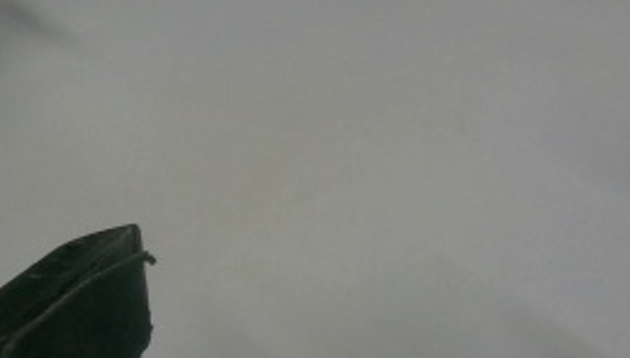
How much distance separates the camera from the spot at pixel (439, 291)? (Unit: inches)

7.0 in.

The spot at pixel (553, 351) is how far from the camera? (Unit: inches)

6.1 in.

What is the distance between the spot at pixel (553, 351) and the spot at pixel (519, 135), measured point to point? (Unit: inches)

4.6 in.

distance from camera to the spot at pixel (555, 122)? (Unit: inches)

9.8 in.

